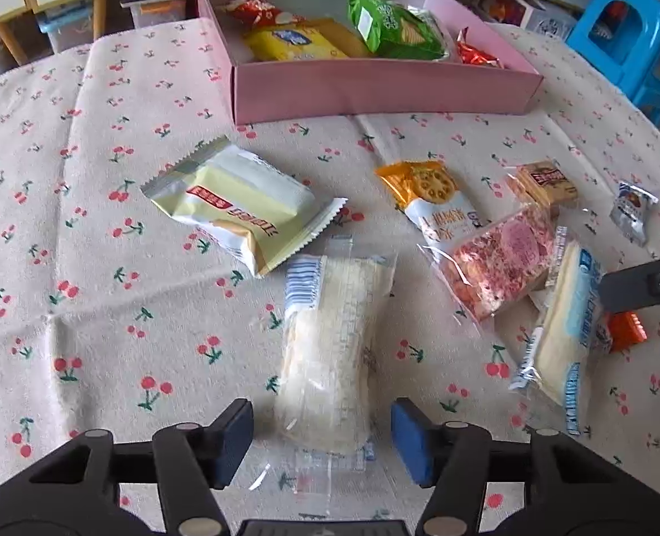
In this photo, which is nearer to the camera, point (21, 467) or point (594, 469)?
point (594, 469)

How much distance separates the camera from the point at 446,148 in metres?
0.269

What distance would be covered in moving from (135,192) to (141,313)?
77 millimetres

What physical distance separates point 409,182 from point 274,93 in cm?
9.6

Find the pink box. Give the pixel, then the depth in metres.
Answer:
(381, 93), 0.261 metres

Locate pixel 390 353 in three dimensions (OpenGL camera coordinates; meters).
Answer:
(0.027, -0.037, -0.178)

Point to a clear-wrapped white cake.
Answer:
(326,361)

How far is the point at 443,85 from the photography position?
10.49 inches

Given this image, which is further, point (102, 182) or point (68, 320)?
point (102, 182)

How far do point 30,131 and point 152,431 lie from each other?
239mm

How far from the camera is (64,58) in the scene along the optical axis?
0.291 m

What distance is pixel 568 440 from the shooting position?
0.082 metres

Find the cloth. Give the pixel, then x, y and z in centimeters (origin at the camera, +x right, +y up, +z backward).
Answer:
(47,266), at (-14.6, 0.4, -18.0)

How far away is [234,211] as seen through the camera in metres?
0.193

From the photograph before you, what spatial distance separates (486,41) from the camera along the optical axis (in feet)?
1.086

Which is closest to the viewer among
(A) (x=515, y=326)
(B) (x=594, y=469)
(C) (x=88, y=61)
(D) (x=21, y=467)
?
(B) (x=594, y=469)

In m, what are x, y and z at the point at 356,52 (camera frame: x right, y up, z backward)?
(0.021, 0.169, -0.294)

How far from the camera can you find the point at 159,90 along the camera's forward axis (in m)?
0.265

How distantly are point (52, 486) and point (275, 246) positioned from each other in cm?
14.2

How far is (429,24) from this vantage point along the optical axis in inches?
12.69
